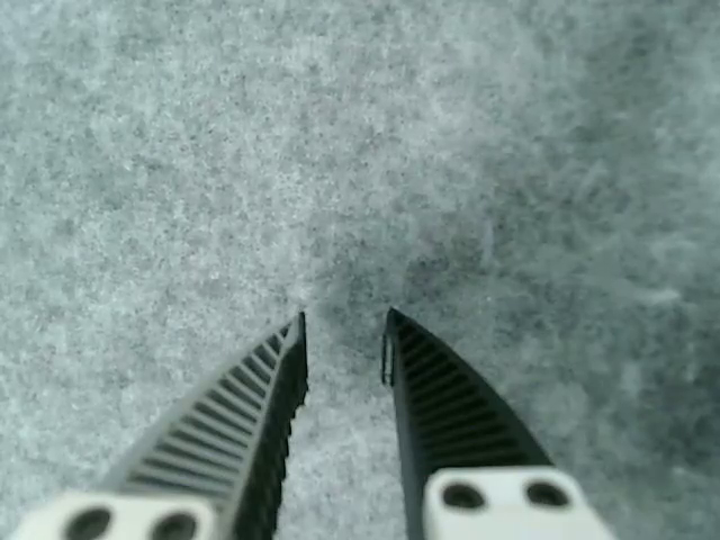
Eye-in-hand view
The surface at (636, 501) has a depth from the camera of 11.2 cm.
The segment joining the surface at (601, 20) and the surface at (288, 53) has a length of 6.8 cm.
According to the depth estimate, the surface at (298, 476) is 12.7 cm from the camera.
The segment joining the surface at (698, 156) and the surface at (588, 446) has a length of 6.4 cm.
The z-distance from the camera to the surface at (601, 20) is 10.1 cm.
